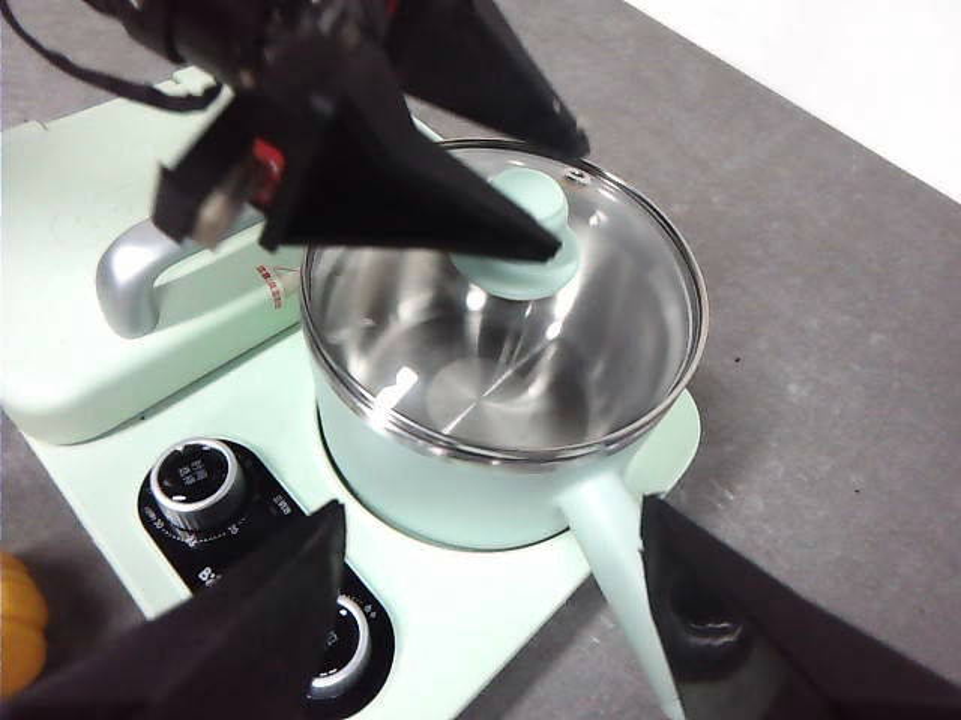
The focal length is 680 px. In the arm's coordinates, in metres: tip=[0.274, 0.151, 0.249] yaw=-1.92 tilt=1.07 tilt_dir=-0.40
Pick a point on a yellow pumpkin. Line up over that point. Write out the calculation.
Yellow pumpkin: at (21, 600)
Where the gripper would land: below the image
Error right in the image ≈ -0.171 m
Error up in the image ≈ 0.041 m
Image right, in the arm's axes = (cos(yaw), sin(yaw)) = (cos(-1.92), sin(-1.92)) = (-0.342, -0.940)
Image up, in the arm's axes = (-sin(yaw), cos(yaw)) = (0.940, -0.342)
Move = error right × image right + error up × image up = -0.171 × (-0.342, -0.940) + 0.041 × (0.940, -0.342) = (0.097, 0.147) m
New position = tip + move = (0.274, 0.151) + (0.097, 0.147) = (0.371, 0.298) m
Distance to move = √(0.097² + 0.147²) = 0.176 m
Lined up to begin with (within 0.02 m)? 0.176 ≥ 0.02, so no
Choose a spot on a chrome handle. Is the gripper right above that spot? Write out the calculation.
Chrome handle: at (141, 254)
Where the gripper would land: below the image
Error right in the image ≈ -0.134 m
Error up in the image ≈ 0.149 m
Image right, in the arm's axes = (cos(yaw), sin(yaw)) = (cos(-1.92), sin(-1.92)) = (-0.342, -0.940)
Image up, in the arm's axes = (-sin(yaw), cos(yaw)) = (0.940, -0.342)
Move = error right × image right + error up × image up = -0.134 × (-0.342, -0.940) + 0.149 × (0.940, -0.342) = (0.186, 0.075) m
New position = tip + move = (0.274, 0.151) + (0.186, 0.075) = (0.460, 0.226) m
Distance to move = √(0.186² + 0.075²) = 0.201 m
Lined up (within 0.02 m)? 0.201 ≥ 0.02, so no
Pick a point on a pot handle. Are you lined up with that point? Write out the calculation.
Pot handle: at (598, 506)
Where the gripper would land: below the image
Error right in the image ≈ 0.048 m
Error up in the image ≈ 0.059 m
Image right, in the arm's axes = (cos(yaw), sin(yaw)) = (cos(-1.92), sin(-1.92)) = (-0.342, -0.940)
Image up, in the arm's axes = (-sin(yaw), cos(yaw)) = (0.940, -0.342)
Move = error right × image right + error up × image up = 0.048 × (-0.342, -0.940) + 0.059 × (0.940, -0.342) = (0.039, -0.065) m
New position = tip + move = (0.274, 0.151) + (0.039, -0.065) = (0.313, 0.086) m
Distance to move = √(0.039² + (-0.065)²) = 0.076 m
Lined up (within 0.02 m)? 0.076 ≥ 0.02, so no
